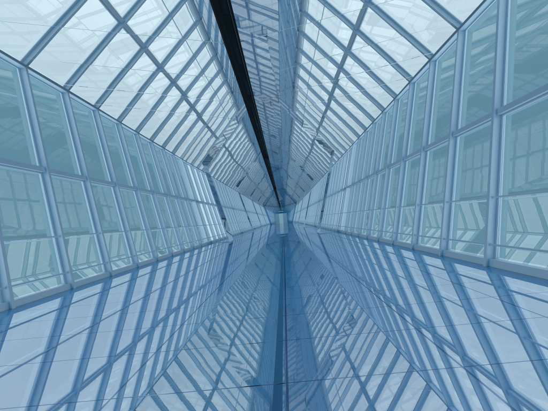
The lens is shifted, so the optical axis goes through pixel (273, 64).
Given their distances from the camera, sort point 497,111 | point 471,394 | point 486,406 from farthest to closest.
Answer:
1. point 497,111
2. point 471,394
3. point 486,406

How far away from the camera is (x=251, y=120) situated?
522 inches

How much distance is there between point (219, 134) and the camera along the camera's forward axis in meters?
15.5

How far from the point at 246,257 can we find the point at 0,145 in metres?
31.7

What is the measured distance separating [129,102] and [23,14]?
5600mm

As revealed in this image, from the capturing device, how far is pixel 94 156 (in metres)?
31.4

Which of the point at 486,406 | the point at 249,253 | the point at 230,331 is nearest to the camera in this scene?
the point at 486,406

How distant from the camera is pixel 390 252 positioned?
9.86 m

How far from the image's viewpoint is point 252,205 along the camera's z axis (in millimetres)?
61090

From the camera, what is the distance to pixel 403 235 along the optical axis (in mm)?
23115

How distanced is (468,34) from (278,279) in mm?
35238

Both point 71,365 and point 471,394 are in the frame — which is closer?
point 471,394

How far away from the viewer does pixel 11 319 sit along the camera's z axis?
5557 millimetres

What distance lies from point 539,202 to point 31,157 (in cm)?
3642

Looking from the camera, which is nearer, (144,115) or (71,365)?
(71,365)

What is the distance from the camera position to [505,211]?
28423mm

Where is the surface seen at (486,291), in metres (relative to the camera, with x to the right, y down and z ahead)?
(2.21, 2.37, 4.72)

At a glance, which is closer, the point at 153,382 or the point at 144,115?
the point at 153,382

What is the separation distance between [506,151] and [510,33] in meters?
12.7

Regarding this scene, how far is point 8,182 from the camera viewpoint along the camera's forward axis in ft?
111

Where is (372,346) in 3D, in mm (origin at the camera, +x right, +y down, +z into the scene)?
(685, 1958, 3143)

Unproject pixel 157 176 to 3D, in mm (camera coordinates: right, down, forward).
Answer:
(-8230, 7922, 31891)

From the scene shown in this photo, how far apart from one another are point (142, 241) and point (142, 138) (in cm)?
1137
